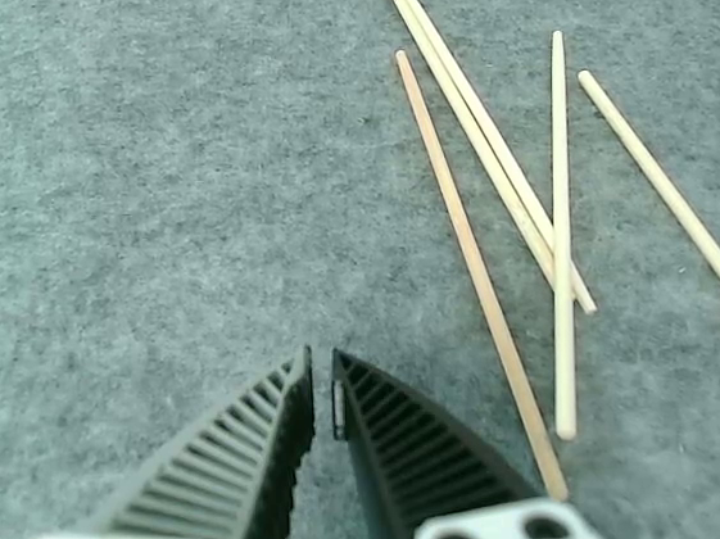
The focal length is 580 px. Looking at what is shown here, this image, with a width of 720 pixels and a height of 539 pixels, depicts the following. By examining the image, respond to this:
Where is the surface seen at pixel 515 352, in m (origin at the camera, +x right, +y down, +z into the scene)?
(0.051, 0.027, 0.189)

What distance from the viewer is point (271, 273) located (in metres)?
0.205

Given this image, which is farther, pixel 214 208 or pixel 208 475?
pixel 214 208

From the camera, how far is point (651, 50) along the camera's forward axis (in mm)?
267

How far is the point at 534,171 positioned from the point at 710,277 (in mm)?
74

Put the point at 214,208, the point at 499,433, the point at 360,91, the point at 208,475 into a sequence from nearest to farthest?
the point at 208,475 → the point at 499,433 → the point at 214,208 → the point at 360,91

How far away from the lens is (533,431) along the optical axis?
0.175 meters

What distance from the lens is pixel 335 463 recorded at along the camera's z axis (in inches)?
6.77

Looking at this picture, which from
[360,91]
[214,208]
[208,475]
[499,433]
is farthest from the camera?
[360,91]

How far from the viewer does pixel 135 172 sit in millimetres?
228

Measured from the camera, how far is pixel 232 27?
0.894 ft

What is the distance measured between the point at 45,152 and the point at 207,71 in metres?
0.074

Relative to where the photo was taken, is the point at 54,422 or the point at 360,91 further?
the point at 360,91

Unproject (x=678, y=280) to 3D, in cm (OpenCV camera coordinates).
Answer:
(11.4, 0.4, 20.4)

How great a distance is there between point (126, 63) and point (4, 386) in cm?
14.8

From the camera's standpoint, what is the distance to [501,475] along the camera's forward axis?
3.45 inches

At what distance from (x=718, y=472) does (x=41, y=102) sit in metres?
0.283

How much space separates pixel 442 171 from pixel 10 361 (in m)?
0.163

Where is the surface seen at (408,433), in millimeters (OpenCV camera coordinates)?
(8, 28, 100)

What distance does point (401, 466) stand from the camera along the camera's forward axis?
93mm

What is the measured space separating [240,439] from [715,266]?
184mm

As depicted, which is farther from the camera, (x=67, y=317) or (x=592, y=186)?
(x=592, y=186)

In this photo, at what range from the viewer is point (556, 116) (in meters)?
0.242
